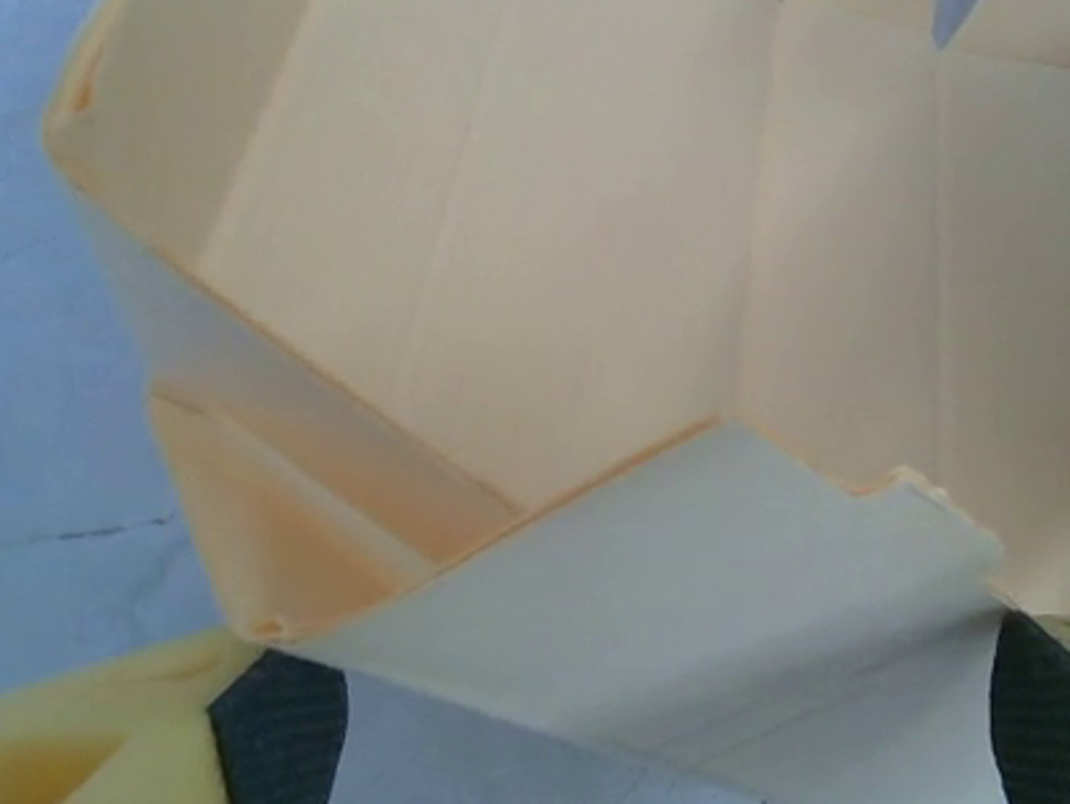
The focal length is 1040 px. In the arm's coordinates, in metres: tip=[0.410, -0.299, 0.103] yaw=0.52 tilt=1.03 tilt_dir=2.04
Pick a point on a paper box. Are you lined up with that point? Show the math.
Paper box: at (560, 264)
Spot straight below the gripper: (668, 671)
Offset right in the picture: about -0.012 m
Offset up in the picture: about 0.069 m
Picture right, in the arm's axes = (cos(yaw), sin(yaw)) = (cos(0.52), sin(0.52)) = (0.868, 0.497)
Picture up, in the arm's axes = (-sin(yaw), cos(yaw)) = (-0.497, 0.868)
Move = offset right * picture right + offset up * picture up = -0.012 * (0.868, 0.497) + 0.069 * (-0.497, 0.868) = (-0.045, 0.054) m
New position = tip + move = (0.410, -0.299) + (-0.045, 0.054) = (0.365, -0.245) m
Length of the move = sqrt((-0.045)^2 + 0.054^2) = 0.070 m
Lined up (within 0.02 m)? 0.070 >= 0.02, so no
